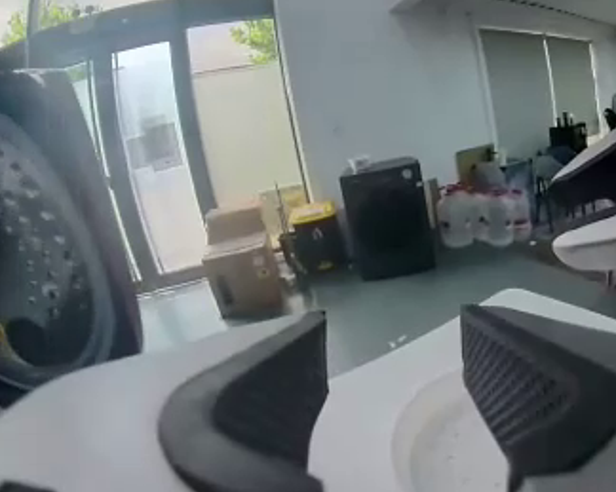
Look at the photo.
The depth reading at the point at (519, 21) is 7 ft.
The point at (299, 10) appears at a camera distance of 7 ft.
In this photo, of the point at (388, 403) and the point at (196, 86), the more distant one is the point at (196, 86).
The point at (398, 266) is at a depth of 7 ft.
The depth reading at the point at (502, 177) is 8 ft.
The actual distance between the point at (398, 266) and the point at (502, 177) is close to 5 ft.
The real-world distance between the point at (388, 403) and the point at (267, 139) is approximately 9 ft.
